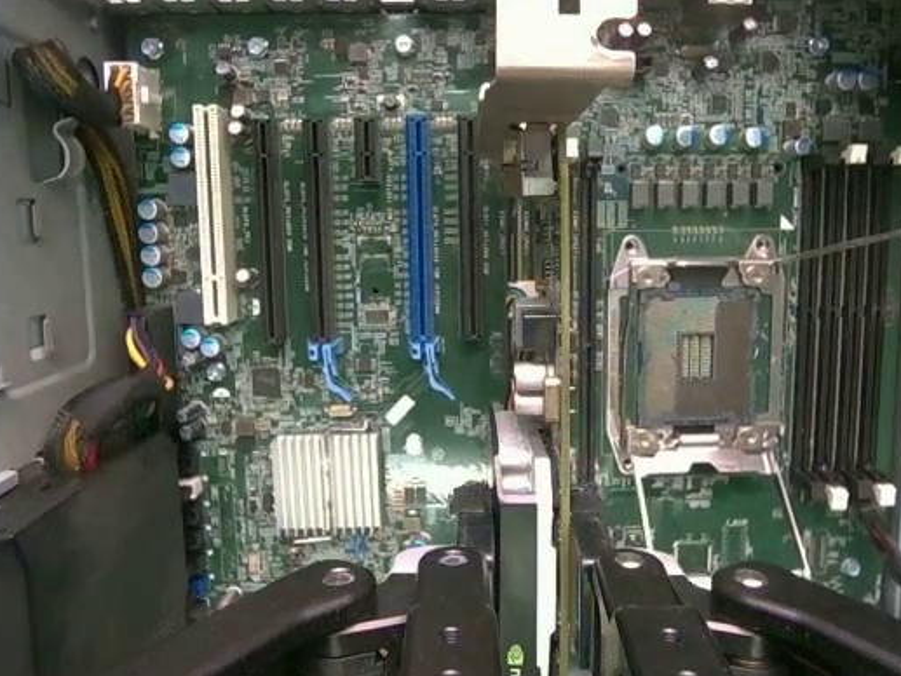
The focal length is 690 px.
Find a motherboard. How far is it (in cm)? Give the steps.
Pixel: (352, 270)
Opposite edges: (144, 270), (799, 277)
Size in pixels = √((799 - 144)² + (277 - 270)²) = 655 px
Real size ≈ 27.2 cm
Distance = focal length × real size / size in pixels = 690 × 27.2 / 655 = 28.7 cm
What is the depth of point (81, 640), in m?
0.200
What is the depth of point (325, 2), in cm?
26.1
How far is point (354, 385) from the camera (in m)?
0.288
